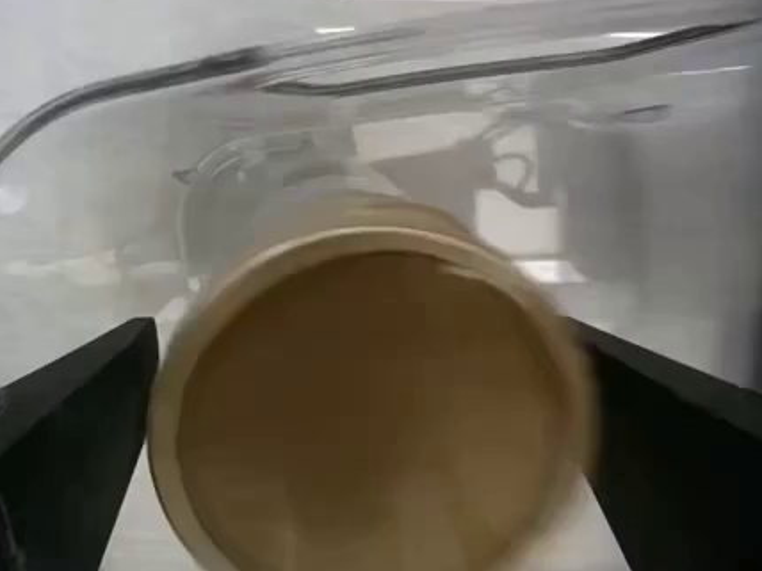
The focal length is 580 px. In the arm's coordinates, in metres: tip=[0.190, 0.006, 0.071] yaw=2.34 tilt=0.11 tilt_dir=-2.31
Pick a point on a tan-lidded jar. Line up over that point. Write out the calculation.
Tan-lidded jar: at (372, 406)
Spot straight below the gripper: (362, 350)
Error right in the image ≈ 0.001 m
Error up in the image ≈ -0.004 m
Image right, in the arm's axes = (cos(yaw), sin(yaw)) = (cos(2.34), sin(2.34)) = (-0.696, 0.718)
Image up, in the arm's axes = (-sin(yaw), cos(yaw)) = (-0.718, -0.696)
Move = error right × image right + error up × image up = 0.001 × (-0.696, 0.718) + (-0.004) × (-0.718, -0.696) = (0.002, 0.004) m
Target = tip + move = (0.190, 0.006) + (0.002, 0.004) = (0.192, 0.010) m
Length of the move = √(0.002² + 0.004²) = 0.004 m
Lined up before the move (within 0.02 m)? 0.004 < 0.02, so yes
